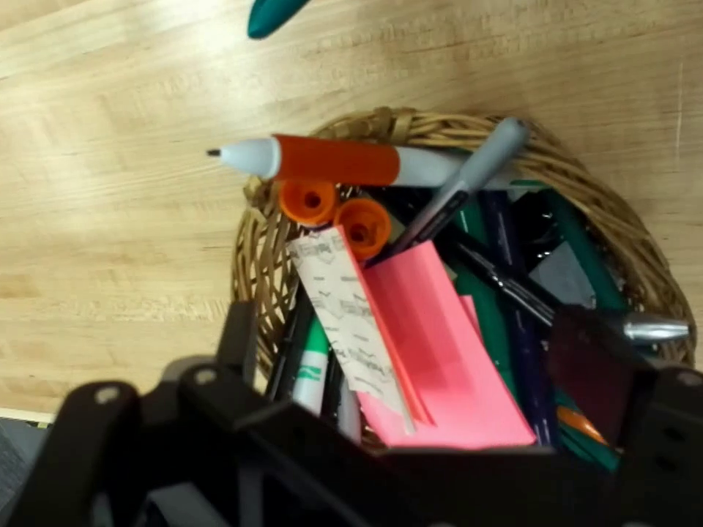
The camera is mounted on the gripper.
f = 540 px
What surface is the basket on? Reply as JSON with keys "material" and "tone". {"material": "wood", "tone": "light"}
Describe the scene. A wicker basket full of pens, markers and pink paper sits on a light wooden surface. Two small orange objects with hollow openings are also in the basket, and an orange and white pen rests across its top. Dark gripper parts cover the bottom of the view.
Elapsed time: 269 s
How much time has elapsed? 269 seconds
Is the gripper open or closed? It looks open.
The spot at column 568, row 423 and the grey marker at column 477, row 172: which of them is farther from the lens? The spot at column 568, row 423
